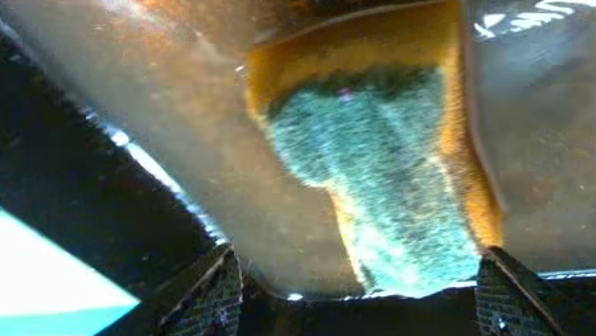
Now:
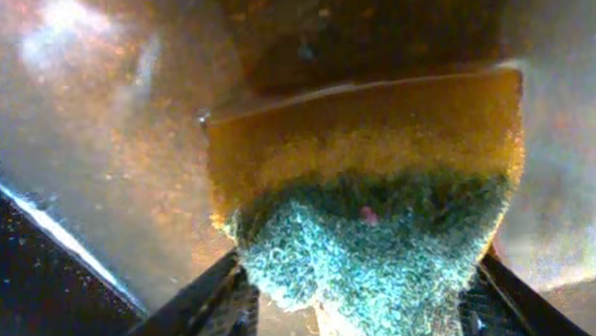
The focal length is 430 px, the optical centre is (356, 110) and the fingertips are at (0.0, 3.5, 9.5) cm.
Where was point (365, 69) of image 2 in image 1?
[351, 7]
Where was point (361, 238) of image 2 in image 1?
[343, 113]
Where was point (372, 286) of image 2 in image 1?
[356, 151]
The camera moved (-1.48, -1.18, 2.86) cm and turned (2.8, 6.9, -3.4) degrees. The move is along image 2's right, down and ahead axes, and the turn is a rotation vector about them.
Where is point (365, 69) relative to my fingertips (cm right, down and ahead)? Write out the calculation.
Same point in image 1: (351, 7)
Lens distortion: small
Without the rotation = (351, 7) rotated by (-2.8, -6.9, 3.4) degrees = (305, 27)
Shift in x = 305 - 365 = -60 px
Pixels from centre = 305 - 356 = -51 px
Depth = (focal length * move right - pixels from centre * move ahead) / shift = (430 * (-1.48) - (-51) * 2.86) / (-60) = (-636.4 - (-145.86)) / (-60) = -490.54 / (-60) = 8.2 cm
Right of the camera = (x - centre x) * depth / focal length = (365 - 356) * 8.2 / 430 = 0.2 cm
Down from the camera = (y - centre y) * depth / focal length = (69 - 110) * 8.2 / 430 = -0.8 cm
From the fingertips = (right, down, depth) - fingertips = (0.2, -0.8, 8.2) - (0.0, 3.5, 9.5) = (0.2, -4.3, -1.3) cm
Between the fingers? no
